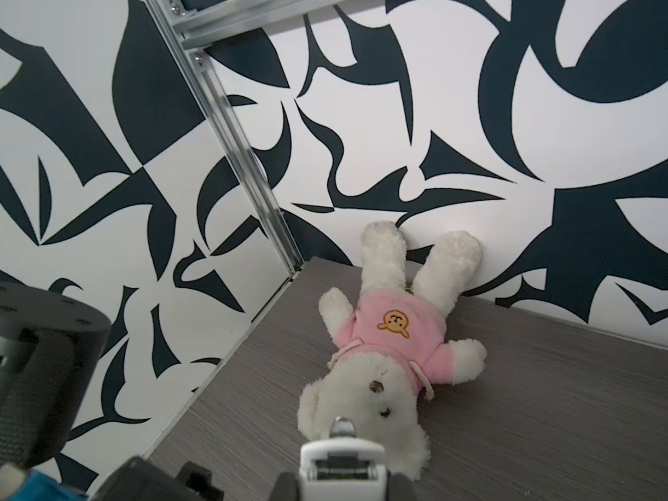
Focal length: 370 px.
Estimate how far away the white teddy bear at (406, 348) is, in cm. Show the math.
Real size ≈ 19.1 cm
Opposite edges: (330, 334), (483, 364)
Size in pixels = √((483 - 330)² + (364 - 334)²) = 156 px
Distance from the camera = focal length × real size / size in pixels = 370 × 19.1 / 156 = 45.3 cm
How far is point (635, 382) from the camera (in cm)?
41.1
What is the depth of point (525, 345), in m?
0.480
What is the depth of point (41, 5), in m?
0.415
